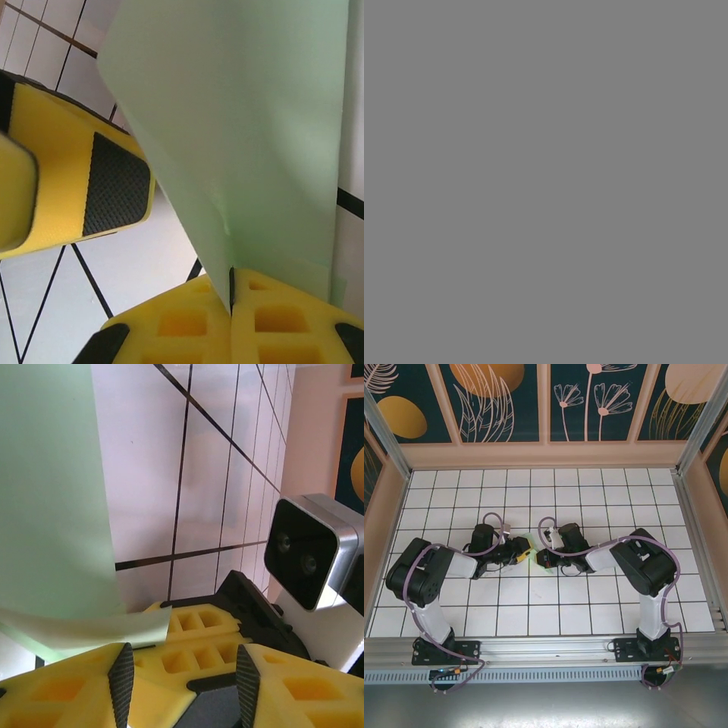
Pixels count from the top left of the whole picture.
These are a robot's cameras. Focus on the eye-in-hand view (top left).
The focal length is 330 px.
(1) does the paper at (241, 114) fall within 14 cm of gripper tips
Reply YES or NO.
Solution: YES
